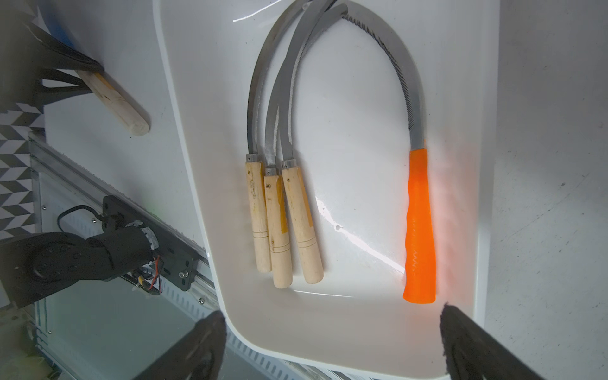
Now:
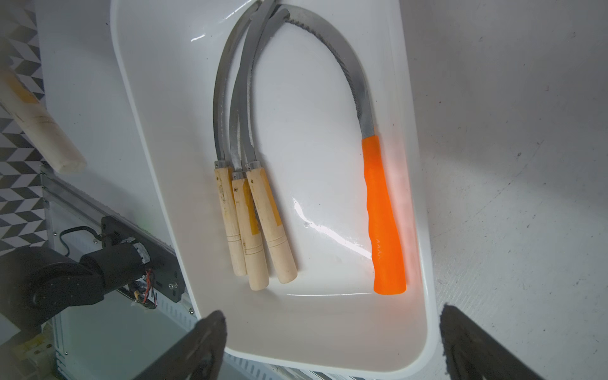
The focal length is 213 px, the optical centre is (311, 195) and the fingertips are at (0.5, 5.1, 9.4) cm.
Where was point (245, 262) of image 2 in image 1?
[271, 259]
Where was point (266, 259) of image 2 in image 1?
[292, 258]
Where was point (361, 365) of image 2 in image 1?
[382, 369]
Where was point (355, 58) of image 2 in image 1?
[413, 69]
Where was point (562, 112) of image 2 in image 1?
out of view
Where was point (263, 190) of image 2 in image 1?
[299, 190]
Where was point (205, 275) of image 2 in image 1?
[231, 270]
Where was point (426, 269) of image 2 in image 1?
[479, 285]
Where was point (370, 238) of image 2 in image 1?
[406, 248]
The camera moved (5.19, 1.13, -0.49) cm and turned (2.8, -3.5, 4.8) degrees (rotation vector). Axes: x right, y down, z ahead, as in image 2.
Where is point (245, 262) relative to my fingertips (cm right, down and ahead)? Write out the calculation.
In image 1: (271, 259)
Lens distortion: small
Corrected for the turn = (271, 259) rotated by (-2.8, 3.5, -4.8) degrees = (290, 273)
Shift in x = 290 - 245 = 45 px
Pixels from centre = 290 - 311 = -21 px
Depth = (focal length × move right - pixels from centre × move ahead) / shift = (213 × 5.19 - (-21) × (-0.49)) / 45 = (1105.47 - 10.29) / 45 = 1095.18 / 45 = 24.3 cm
Right of the camera ≈ -7.6 cm
Down from the camera ≈ 7.2 cm
From the fingertips = (right, down, depth) - fingertips = (-7.6, 7.2, 24.3) - (0.5, 5.1, 9.4) = (-8.1, 2.1, 14.9) cm
Would closing now pinch that exact spot? no
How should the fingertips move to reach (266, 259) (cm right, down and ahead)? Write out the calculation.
In image 1: (292, 258)
Lens distortion: small
Corrected for the turn = (292, 258) rotated by (-2.8, 3.5, -4.8) degrees = (311, 270)
Shift in x = 311 - 266 = 45 px
Pixels from centre = 311 - 311 = 0 px
Depth = (focal length × move right - pixels from centre × move ahead) / shift = (213 × 5.19 - 0 × (-0.49)) / 45 = (1105.47 - 0) / 45 = 1105.47 / 45 = 24.6 cm
Right of the camera ≈ -5.2 cm
Down from the camera ≈ 7.0 cm
From the fingertips = (right, down, depth) - fingertips = (-5.2, 7.0, 24.6) - (0.5, 5.1, 9.4) = (-5.7, 1.9, 15.2) cm
Would closing now pinch that exact spot? no
